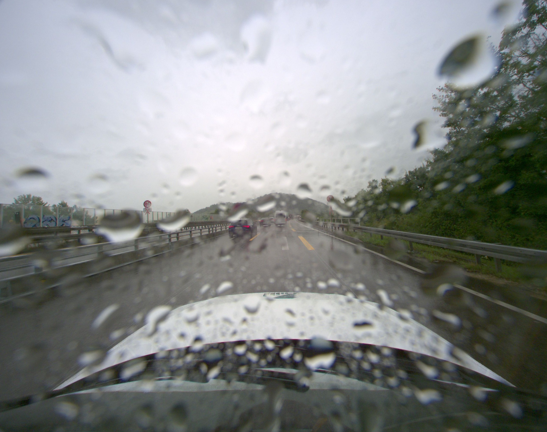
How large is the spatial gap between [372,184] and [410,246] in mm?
24402

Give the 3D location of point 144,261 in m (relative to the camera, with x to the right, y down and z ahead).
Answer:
(-4.95, 1.71, 7.64)

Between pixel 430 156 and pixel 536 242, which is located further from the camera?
pixel 430 156

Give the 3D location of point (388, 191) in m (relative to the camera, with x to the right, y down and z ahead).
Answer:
(16.35, -3.45, 30.10)

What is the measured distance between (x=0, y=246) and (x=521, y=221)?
70.2 feet

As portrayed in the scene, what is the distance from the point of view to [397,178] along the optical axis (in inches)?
1112

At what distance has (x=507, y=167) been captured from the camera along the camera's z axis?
7743 millimetres

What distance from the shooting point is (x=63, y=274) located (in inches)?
189

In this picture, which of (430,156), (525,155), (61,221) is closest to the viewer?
(525,155)

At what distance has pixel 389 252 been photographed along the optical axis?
25.7ft

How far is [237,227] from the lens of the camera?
14833 millimetres

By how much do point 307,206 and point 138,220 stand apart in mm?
16846

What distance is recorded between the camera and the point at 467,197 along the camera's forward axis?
997cm

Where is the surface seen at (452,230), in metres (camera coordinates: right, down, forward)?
(8.65, 0.76, 10.13)

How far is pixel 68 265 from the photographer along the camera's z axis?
501 cm

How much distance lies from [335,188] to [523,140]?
14.5 meters

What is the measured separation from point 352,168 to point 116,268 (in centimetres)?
1989

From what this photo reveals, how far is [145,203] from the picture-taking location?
2014cm

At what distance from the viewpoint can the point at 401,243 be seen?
9.53 metres

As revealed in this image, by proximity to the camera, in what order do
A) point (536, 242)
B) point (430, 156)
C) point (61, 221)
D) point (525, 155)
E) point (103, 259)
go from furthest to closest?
point (61, 221) > point (430, 156) > point (525, 155) > point (536, 242) > point (103, 259)

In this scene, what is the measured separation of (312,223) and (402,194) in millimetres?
14043

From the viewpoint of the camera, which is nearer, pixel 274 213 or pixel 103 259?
pixel 103 259

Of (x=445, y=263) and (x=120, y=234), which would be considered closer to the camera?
(x=445, y=263)
